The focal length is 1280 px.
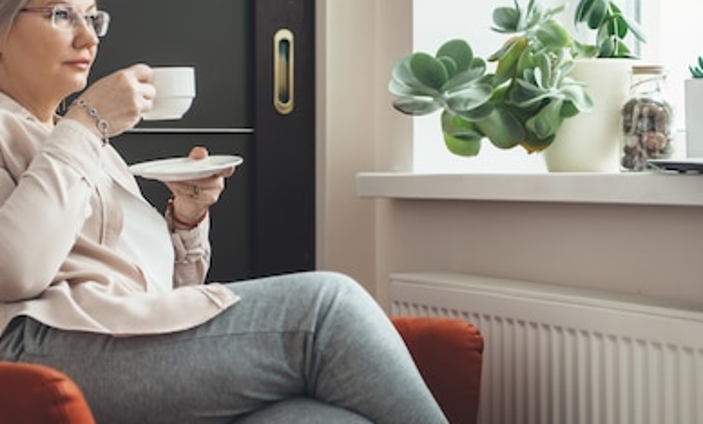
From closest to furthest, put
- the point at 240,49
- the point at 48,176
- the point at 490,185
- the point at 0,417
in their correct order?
the point at 0,417, the point at 48,176, the point at 490,185, the point at 240,49

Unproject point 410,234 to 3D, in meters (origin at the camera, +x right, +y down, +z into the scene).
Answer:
(0.13, 0.05, 2.75)

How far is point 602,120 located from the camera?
2.36 meters

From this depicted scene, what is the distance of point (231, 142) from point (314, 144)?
19 centimetres

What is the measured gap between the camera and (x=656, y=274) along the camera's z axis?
2.13 m

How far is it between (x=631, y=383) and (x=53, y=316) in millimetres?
901

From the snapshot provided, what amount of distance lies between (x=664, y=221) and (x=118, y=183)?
2.91 feet

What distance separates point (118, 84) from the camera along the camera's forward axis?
5.77ft

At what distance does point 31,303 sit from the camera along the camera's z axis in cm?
164

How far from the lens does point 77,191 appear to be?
165cm

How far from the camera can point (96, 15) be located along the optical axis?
190 centimetres

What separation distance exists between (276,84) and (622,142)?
0.86 meters

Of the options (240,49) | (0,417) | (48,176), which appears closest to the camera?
(0,417)

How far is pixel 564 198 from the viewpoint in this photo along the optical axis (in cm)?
220

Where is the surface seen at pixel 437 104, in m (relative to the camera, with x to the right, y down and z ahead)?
(0.16, -0.20, 2.38)

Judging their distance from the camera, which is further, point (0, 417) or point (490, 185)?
point (490, 185)

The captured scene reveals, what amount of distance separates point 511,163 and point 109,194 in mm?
1108

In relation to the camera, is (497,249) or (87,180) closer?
(87,180)

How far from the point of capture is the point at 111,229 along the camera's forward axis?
1.83 metres

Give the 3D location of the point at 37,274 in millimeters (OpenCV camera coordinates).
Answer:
(-398, 79, 1607)

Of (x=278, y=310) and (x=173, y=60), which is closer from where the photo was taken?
(x=278, y=310)

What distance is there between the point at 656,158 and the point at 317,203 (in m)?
0.89

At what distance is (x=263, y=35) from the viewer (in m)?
2.82
